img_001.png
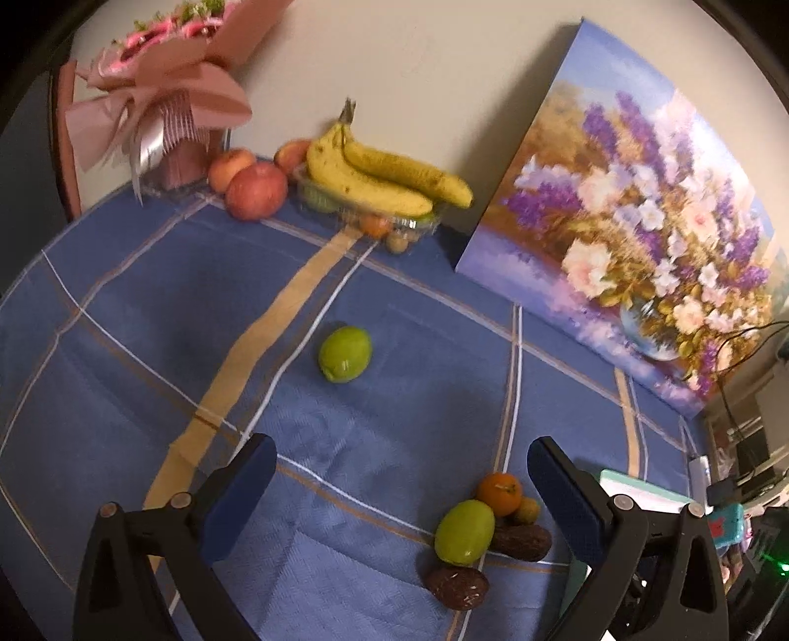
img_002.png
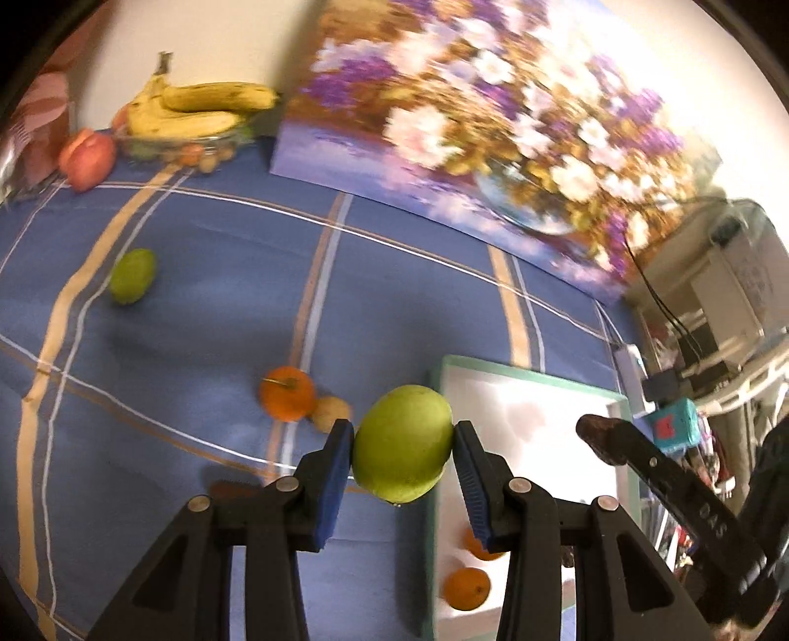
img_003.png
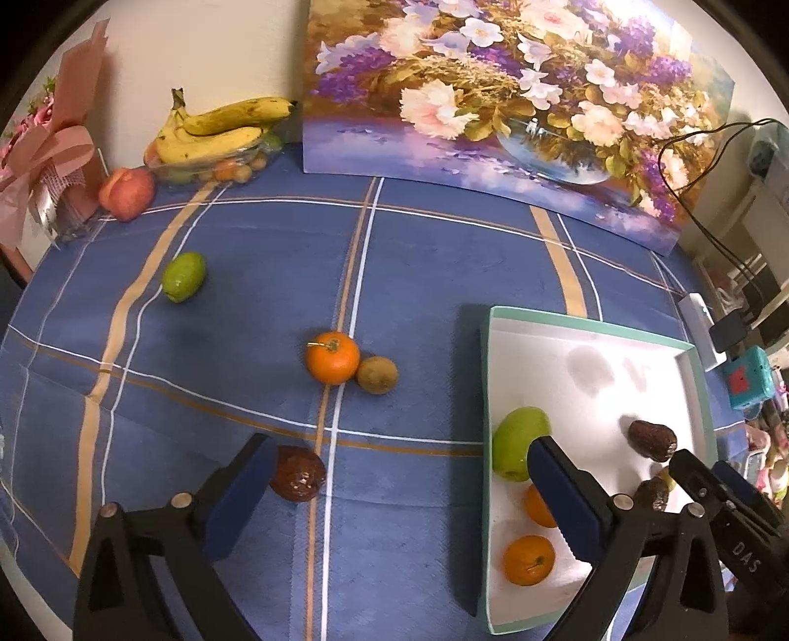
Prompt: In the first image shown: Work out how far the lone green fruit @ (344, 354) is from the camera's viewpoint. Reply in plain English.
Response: The camera is separated from the lone green fruit @ (344, 354) by 21.9 cm.

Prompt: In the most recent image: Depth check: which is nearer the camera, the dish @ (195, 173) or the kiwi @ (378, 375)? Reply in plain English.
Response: Of the dish @ (195, 173) and the kiwi @ (378, 375), the lower depth value goes to the kiwi.

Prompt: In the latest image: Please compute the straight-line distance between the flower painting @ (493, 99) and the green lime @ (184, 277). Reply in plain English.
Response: The green lime @ (184, 277) lies at a distance from the flower painting @ (493, 99) of about 36.0 cm.

